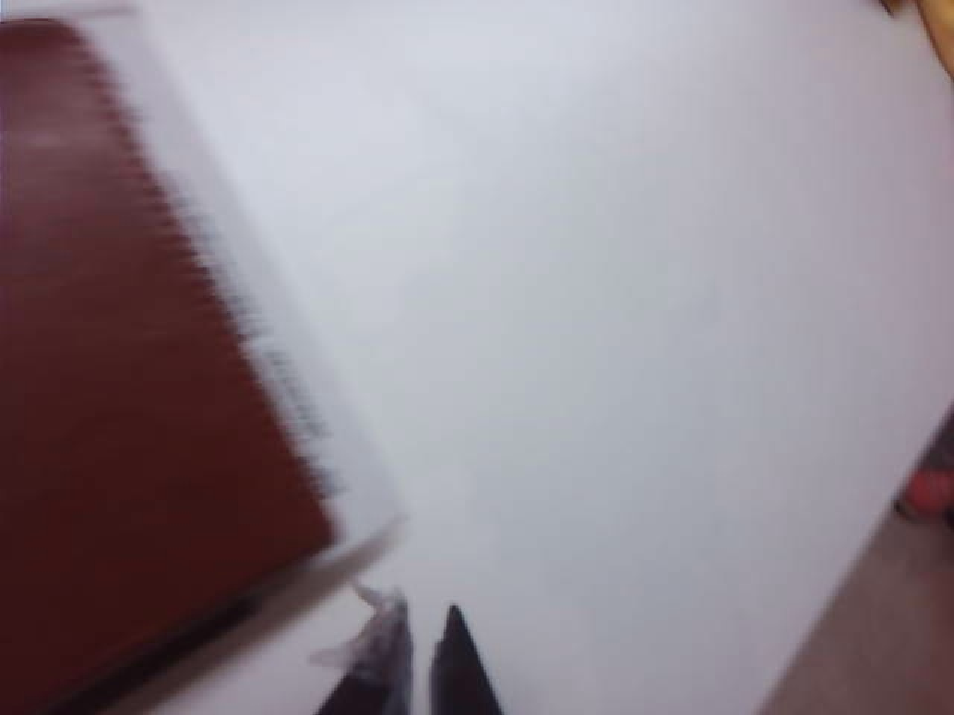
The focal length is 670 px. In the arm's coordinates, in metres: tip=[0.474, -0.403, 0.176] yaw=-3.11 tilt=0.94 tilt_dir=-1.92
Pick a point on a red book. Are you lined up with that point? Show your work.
Red book: at (136, 359)
Spot straight below the gripper: (257, 611)
Offset right in the image ≈ -0.043 m
Offset up in the image ≈ 0.054 m
Image right, in the arm's axes = (cos(yaw), sin(yaw)) = (cos(-3.11), sin(-3.11)) = (-1.000, -0.032)
Image up, in the arm's axes = (-sin(yaw), cos(yaw)) = (0.032, -1.000)
Move = offset right * image right + offset up * image up = -0.043 * (-1.000, -0.032) + 0.054 * (0.032, -1.000) = (0.045, -0.053) m
Goal = tip + move = (0.474, -0.403) + (0.045, -0.053) = (0.519, -0.456) m
Distance to move = sqrt(0.045^2 + (-0.053)^2) = 0.070 m
Lined up (within 0.02 m)? 0.070 >= 0.02, so no
